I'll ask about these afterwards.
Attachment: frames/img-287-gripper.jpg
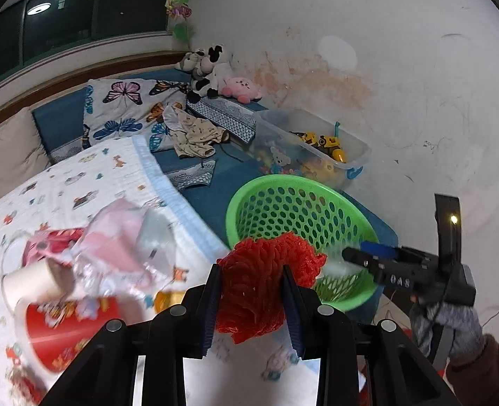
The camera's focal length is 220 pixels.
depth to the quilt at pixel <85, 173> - 35.1 centimetres
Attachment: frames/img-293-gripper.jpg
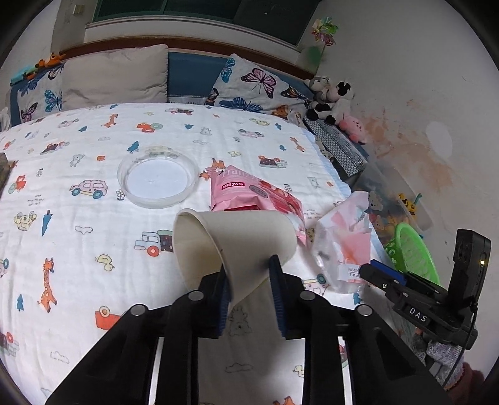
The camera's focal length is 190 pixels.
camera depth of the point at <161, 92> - 75.0 centimetres
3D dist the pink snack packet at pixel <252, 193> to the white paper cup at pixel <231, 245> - 7.8 centimetres
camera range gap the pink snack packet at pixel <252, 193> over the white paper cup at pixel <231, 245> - 6.7 centimetres
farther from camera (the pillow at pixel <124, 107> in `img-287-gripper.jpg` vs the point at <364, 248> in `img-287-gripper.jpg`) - The pillow at pixel <124, 107> in `img-287-gripper.jpg`
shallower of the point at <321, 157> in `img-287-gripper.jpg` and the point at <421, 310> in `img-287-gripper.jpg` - The point at <421, 310> in `img-287-gripper.jpg`
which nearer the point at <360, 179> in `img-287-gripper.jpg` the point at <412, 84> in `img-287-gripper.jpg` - The point at <412, 84> in `img-287-gripper.jpg`
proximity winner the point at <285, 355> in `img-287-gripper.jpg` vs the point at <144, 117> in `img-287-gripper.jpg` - The point at <285, 355> in `img-287-gripper.jpg`
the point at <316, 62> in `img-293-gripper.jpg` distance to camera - 123.8 centimetres
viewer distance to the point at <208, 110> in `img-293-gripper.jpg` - 36.3 centimetres
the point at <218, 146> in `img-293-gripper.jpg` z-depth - 28.3 centimetres
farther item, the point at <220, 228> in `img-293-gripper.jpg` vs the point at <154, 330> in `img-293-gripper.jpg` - The point at <220, 228> in `img-293-gripper.jpg`
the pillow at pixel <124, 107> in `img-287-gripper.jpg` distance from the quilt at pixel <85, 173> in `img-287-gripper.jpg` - 74.1 centimetres
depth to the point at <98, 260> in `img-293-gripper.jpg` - 12.7 centimetres
